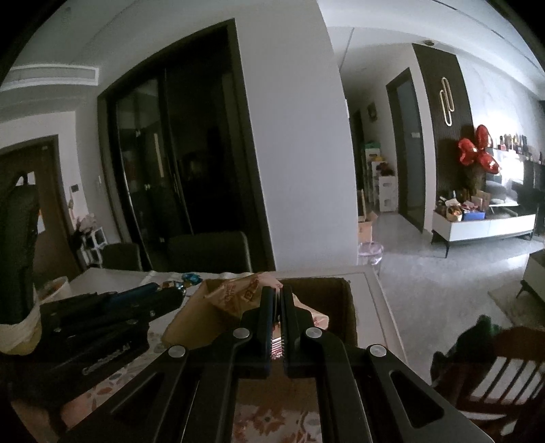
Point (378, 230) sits 2.55 m from the camera.
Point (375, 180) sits 3.19 m from the camera.
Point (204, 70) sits 1.18 m from the camera.
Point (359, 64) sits 2.05 m from the camera.
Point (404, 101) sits 2.07 m from the camera.
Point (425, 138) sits 1.73 m from the camera.
